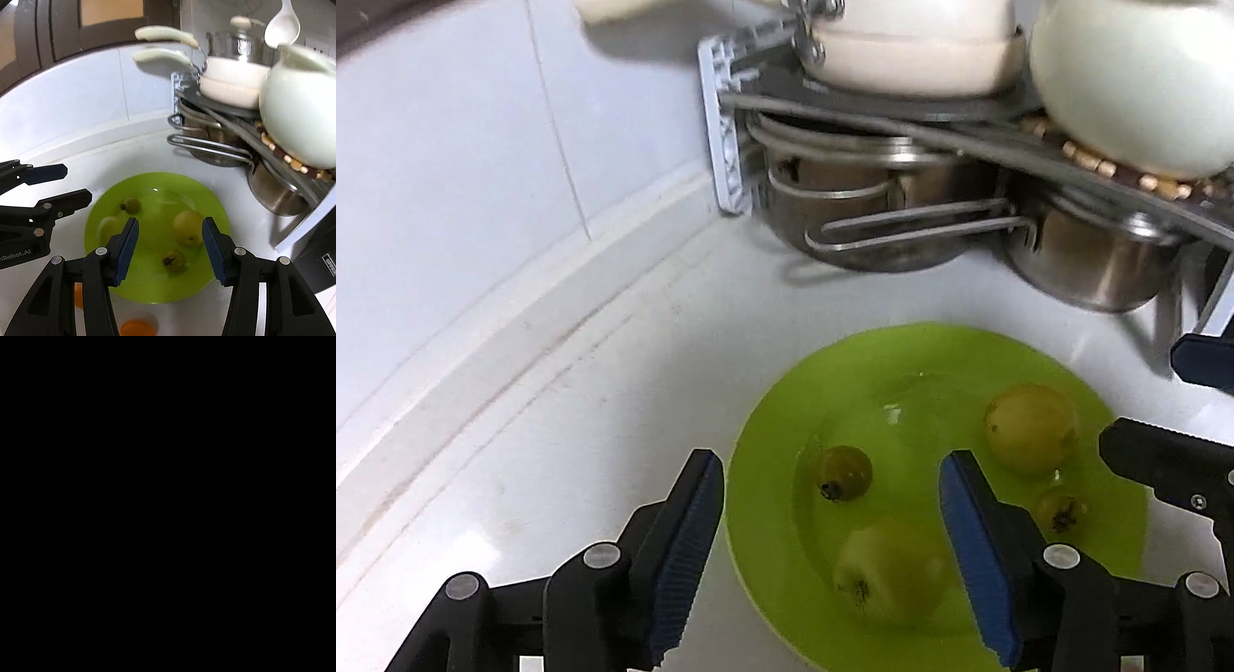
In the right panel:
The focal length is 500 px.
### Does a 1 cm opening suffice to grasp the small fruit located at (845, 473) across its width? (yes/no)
No

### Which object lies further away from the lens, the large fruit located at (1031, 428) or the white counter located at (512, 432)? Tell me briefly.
The white counter is more distant.

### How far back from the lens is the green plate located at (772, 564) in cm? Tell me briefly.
About 21.0 cm from the camera.

